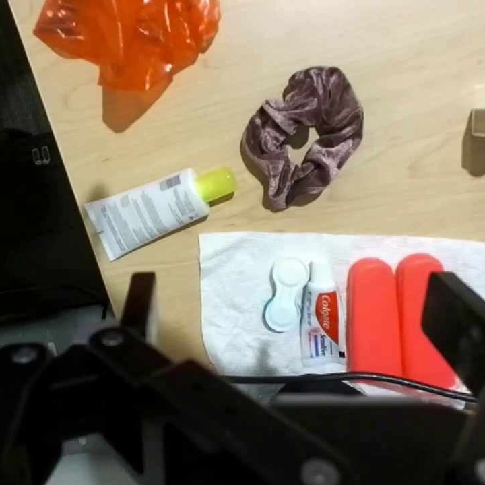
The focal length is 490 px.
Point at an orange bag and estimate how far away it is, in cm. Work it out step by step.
Pixel: (142, 38)
Edge pixels: (48, 45), (209, 45)
Size in the image = 209 - 48 = 161 px
True size ≈ 12.7 cm
Distance = focal length · true size / size in the image = 490 · 12.7 / 161 = 38.7 cm
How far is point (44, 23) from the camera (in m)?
0.38
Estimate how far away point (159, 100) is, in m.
0.40
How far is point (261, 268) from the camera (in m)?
0.42
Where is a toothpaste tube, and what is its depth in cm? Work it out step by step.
Pixel: (322, 345)
Edge pixels: (301, 314), (339, 310)
Size in the image = √((339 - 301)² + (314 - 310)²) = 38 px
True size ≈ 3.1 cm
Distance = focal length · true size / size in the image = 490 · 3.1 / 38 = 40.0 cm
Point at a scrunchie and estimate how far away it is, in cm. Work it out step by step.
Pixel: (319, 105)
Edge pixels: (252, 161), (361, 105)
Size in the image = √((361 - 252)² + (161 - 105)²) = 123 px
True size ≈ 9.2 cm
Distance = focal length · true size / size in the image = 490 · 9.2 / 123 = 36.7 cm
